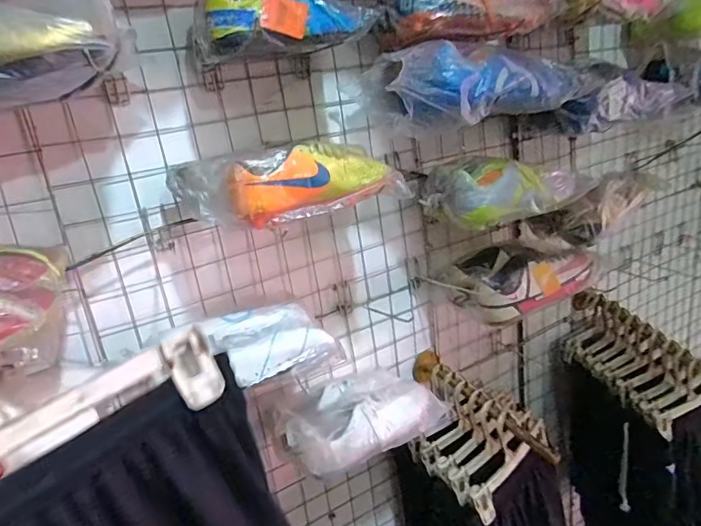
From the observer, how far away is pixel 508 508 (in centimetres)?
83.4

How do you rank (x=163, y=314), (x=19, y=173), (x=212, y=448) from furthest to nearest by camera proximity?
(x=163, y=314)
(x=19, y=173)
(x=212, y=448)

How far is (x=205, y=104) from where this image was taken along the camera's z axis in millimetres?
642

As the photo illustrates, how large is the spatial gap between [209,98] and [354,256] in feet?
1.19

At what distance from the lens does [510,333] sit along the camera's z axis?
1.08m

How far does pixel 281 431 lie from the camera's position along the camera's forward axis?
0.70 metres

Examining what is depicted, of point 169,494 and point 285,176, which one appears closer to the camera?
point 169,494

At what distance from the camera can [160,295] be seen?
669mm

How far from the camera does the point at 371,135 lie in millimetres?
794

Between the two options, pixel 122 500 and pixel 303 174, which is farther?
pixel 303 174

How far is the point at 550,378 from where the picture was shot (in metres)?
1.20

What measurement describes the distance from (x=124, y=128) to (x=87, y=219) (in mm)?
132

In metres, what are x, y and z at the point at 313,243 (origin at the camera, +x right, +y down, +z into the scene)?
(-0.066, -0.034, 0.784)

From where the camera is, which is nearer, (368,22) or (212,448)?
(212,448)

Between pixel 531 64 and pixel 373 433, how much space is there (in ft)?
2.01

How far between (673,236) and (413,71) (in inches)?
48.90

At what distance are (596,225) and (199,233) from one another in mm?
711

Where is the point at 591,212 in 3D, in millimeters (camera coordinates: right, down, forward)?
(437, -93, 857)

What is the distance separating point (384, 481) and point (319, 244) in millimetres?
561

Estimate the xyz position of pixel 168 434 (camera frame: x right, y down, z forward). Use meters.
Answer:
(-0.140, 0.131, 0.345)

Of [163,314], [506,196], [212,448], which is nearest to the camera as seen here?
[212,448]

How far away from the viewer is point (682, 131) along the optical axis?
1.21 meters

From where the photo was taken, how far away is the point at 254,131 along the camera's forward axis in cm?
68.8
